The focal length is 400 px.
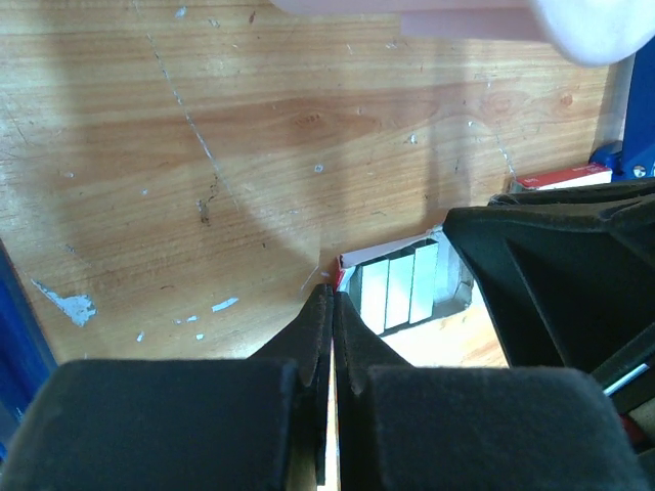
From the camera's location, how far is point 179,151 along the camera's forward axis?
10.6 cm

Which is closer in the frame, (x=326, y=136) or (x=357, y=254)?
(x=326, y=136)

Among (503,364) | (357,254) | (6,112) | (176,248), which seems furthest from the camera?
(503,364)

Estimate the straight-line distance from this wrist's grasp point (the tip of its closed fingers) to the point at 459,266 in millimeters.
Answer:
63

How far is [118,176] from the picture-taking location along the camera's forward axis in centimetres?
10.1

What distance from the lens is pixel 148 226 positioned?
0.110m

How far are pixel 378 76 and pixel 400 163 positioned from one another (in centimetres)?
3.2

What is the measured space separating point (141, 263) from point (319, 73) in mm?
76

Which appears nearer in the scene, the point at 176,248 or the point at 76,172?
the point at 76,172

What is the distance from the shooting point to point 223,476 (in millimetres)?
29

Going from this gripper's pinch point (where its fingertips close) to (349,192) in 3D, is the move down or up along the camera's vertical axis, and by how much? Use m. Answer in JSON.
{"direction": "up", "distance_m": 0.038}

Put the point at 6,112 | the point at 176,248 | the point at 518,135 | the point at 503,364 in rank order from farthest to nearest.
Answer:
the point at 503,364 → the point at 518,135 → the point at 176,248 → the point at 6,112

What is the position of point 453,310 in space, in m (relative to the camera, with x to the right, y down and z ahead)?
(0.056, 0.028, 0.185)

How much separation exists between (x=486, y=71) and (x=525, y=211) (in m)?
0.068

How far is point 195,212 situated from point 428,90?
90mm

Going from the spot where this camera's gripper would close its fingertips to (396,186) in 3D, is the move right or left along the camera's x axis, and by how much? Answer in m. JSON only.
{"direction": "right", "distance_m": 0.024}

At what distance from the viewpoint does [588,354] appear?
103 millimetres

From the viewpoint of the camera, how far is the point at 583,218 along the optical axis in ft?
0.299

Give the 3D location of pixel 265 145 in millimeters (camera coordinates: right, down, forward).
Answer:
(-20, -31, 118)

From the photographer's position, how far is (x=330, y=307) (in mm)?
121

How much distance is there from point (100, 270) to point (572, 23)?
0.114 meters

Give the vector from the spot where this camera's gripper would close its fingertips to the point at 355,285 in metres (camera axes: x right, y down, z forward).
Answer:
(0.009, -0.005, 0.002)

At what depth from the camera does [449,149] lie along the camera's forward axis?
0.158m

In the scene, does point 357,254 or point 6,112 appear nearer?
point 6,112

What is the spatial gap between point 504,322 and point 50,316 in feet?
0.447

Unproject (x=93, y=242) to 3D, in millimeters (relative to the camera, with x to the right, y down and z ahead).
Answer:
(-63, -2, 104)

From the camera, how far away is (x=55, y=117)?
0.090 meters
